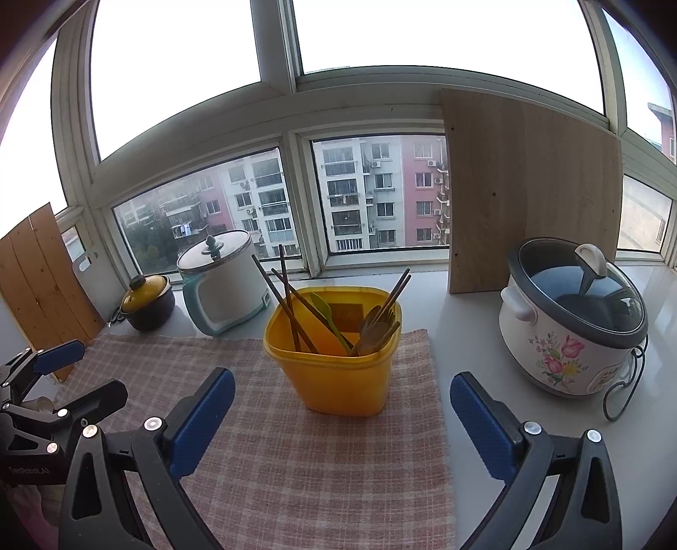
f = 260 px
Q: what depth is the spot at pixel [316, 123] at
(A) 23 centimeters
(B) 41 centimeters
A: B
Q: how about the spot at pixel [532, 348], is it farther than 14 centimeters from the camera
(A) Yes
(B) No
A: A
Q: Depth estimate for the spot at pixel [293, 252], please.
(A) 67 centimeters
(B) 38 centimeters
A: A
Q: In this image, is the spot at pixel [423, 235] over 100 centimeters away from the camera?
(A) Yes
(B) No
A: B
